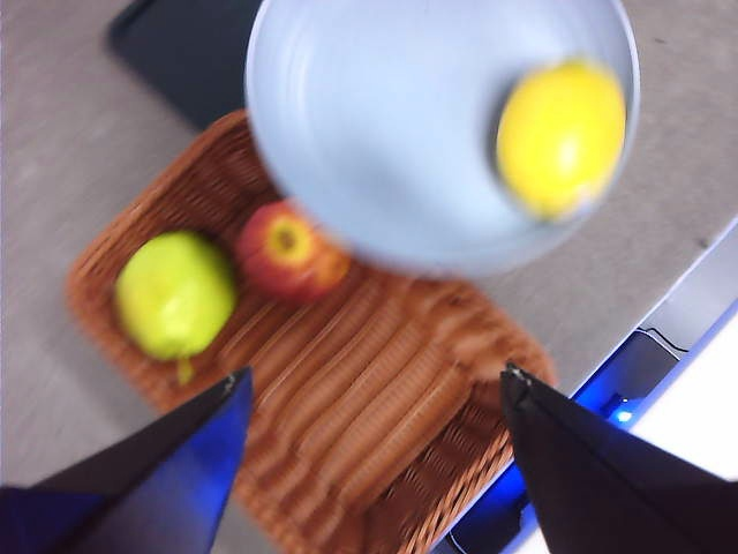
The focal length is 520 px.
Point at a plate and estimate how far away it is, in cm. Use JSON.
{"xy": [382, 126], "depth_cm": 27.8}
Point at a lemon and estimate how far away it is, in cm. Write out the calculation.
Location: (562, 135)
Edge pixels: (499, 122), (621, 153)
Size in the image = √((621 - 499)² + (153 - 122)²) = 126 px
Real size ≈ 6.2 cm
Distance = focal length × real size / size in the image = 520 × 6.2 / 126 = 25.6 cm
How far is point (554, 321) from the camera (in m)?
0.381
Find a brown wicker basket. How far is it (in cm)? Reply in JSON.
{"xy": [382, 416], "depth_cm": 37.4}
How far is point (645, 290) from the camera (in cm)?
37.9
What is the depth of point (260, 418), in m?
0.377
